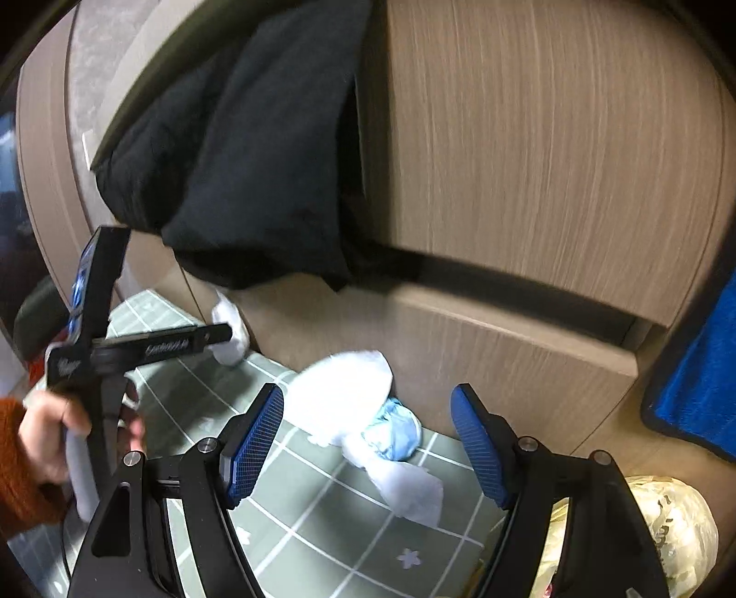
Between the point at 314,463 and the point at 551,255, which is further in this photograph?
the point at 314,463

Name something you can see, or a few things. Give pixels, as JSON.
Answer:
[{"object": "blue towel", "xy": [699, 368]}, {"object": "orange sleeve", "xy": [19, 460]}, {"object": "yellowish plastic bag", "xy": [667, 529]}]

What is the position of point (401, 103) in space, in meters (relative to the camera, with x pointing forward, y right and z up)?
(0.084, 0.013, 0.078)

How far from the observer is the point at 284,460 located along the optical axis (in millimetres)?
176

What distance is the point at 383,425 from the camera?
0.533 ft

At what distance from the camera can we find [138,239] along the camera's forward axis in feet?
1.22

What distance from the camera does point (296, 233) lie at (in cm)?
10.6

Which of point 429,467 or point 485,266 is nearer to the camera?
point 485,266

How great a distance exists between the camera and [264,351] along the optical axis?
264 mm

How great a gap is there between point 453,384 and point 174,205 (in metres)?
0.26

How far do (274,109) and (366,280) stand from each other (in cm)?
9.8

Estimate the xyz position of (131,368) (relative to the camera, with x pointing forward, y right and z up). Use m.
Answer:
(0.128, -0.146, -0.035)

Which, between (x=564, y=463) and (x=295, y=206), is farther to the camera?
(x=295, y=206)

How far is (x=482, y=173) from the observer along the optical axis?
0.09m

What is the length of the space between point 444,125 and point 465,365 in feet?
0.38

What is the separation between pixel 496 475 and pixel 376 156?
0.12 meters

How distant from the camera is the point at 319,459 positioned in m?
0.18

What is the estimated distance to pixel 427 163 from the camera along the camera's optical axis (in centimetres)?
9.5
